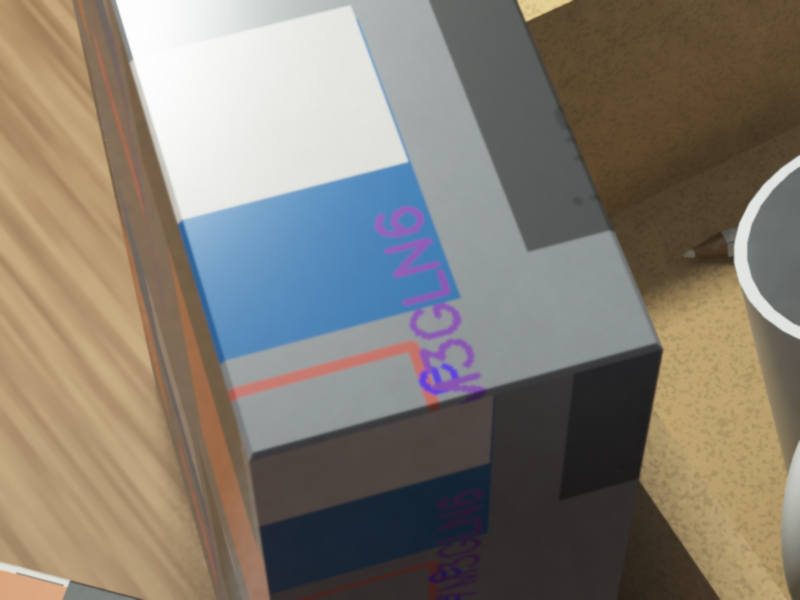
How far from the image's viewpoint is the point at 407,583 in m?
0.339

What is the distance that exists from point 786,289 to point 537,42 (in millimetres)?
90

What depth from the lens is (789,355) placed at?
51.6 cm

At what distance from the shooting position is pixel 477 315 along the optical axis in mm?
300

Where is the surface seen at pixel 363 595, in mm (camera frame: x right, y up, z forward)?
(-6, -45, 338)

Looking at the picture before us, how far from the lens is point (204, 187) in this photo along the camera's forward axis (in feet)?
1.022

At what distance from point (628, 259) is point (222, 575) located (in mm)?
203

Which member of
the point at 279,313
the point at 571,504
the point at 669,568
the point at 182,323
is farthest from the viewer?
the point at 669,568

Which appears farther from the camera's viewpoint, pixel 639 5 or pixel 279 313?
pixel 639 5

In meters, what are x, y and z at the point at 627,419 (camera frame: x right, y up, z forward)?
(0.032, -0.017, 0.313)

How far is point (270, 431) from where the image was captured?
29.1cm

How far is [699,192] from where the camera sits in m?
0.674

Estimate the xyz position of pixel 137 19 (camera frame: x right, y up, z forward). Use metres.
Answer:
(-0.039, 0.041, 0.327)

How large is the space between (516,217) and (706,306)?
0.353m

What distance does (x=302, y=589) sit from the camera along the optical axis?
32.9cm

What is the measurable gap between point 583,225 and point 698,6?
0.304 m

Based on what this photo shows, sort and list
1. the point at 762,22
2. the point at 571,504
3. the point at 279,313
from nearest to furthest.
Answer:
the point at 279,313
the point at 571,504
the point at 762,22

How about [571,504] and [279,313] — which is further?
[571,504]

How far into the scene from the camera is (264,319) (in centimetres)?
30.0

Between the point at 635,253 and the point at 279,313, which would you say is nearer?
the point at 279,313

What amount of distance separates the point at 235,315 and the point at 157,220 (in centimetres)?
7.0

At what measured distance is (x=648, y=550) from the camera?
510 millimetres

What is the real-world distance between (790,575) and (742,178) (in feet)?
0.638
